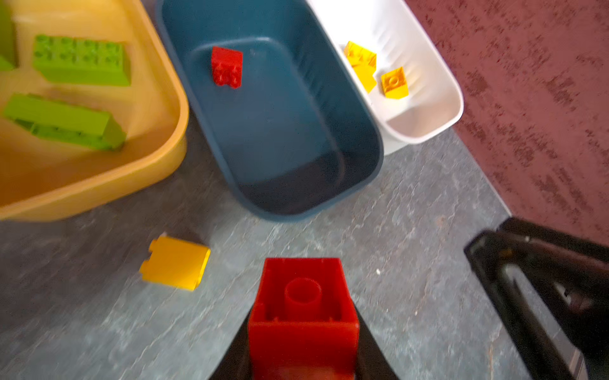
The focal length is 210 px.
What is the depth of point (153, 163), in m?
0.158
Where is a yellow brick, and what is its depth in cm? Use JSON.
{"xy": [394, 83], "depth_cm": 33.7}
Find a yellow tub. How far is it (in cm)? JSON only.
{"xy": [58, 178], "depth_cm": 18.5}
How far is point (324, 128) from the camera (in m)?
0.284
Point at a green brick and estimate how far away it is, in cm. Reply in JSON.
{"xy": [79, 61], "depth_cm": 19.8}
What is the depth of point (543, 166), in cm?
36.0
